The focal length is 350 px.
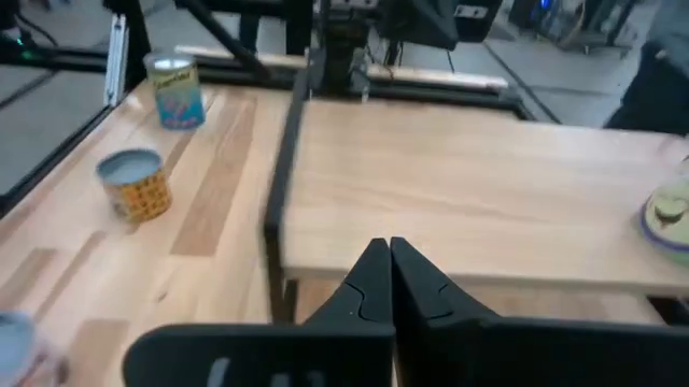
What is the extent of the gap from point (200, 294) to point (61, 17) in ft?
12.359

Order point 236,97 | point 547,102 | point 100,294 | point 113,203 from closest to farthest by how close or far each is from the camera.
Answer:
point 100,294
point 113,203
point 236,97
point 547,102

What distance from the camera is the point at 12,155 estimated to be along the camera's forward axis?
0.470 m

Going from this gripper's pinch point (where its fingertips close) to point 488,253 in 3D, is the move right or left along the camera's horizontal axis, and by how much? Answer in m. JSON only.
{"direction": "right", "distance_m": 0.077}

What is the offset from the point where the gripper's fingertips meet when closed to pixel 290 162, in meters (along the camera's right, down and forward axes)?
(-0.045, -0.038, 0.099)

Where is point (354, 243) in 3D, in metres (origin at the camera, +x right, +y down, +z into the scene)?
(0.004, 0.029, 0.211)

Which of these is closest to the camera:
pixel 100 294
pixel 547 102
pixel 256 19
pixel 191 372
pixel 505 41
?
pixel 191 372

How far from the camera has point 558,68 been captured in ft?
10.853

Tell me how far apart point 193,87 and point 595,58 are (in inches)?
170.89

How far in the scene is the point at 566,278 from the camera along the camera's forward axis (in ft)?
0.685

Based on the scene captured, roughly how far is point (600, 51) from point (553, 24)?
568mm

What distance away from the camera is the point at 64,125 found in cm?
53.8

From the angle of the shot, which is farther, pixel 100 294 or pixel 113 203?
pixel 113 203

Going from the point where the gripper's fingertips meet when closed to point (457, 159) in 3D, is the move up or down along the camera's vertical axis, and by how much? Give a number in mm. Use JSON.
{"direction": "up", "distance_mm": 48}

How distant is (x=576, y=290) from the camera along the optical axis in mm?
214

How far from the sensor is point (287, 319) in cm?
22.9

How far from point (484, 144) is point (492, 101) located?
44.9 cm

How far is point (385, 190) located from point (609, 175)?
0.202m

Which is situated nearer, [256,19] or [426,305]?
[426,305]

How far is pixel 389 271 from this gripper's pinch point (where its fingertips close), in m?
0.028

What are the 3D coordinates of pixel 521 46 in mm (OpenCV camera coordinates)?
(1838, -1583, 3656)

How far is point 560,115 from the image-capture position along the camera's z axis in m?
2.584

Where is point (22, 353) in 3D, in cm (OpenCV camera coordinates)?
(-26.4, 12.7, 27.9)

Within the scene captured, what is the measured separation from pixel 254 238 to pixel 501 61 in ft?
11.539

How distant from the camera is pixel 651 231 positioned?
0.782 ft

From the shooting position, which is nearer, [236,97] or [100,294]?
[100,294]

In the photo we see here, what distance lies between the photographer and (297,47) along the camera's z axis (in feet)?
3.592
